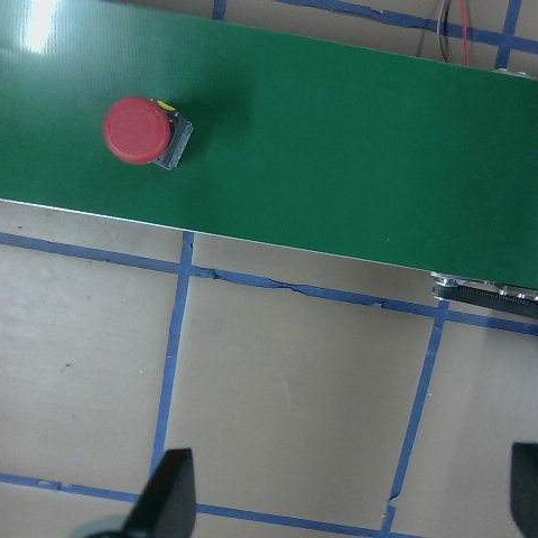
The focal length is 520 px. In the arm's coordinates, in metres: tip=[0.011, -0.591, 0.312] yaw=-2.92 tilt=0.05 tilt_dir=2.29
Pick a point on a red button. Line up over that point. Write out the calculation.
Red button: pixel (137, 133)
Going straight down, the gripper lands at: (317, 280)
Error right in the picture ≈ -0.115 m
Error up in the picture ≈ 0.118 m
Picture right, in the arm's axes = (cos(yaw), sin(yaw)) = (cos(-2.92), sin(-2.92)) = (-0.976, -0.220)
Picture up, in the arm's axes = (-sin(yaw), cos(yaw)) = (0.220, -0.976)
Move = error right * picture right + error up * picture up = -0.115 * (-0.976, -0.220) + 0.118 * (0.220, -0.976) = (0.138, -0.090) m
New position = tip + move = (0.011, -0.591) + (0.138, -0.090) = (0.149, -0.681) m
Length of the move = sqrt(0.138^2 + (-0.090)^2) = 0.165 m
Lined up before moving (within 0.02 m)? 0.165 >= 0.02, so no
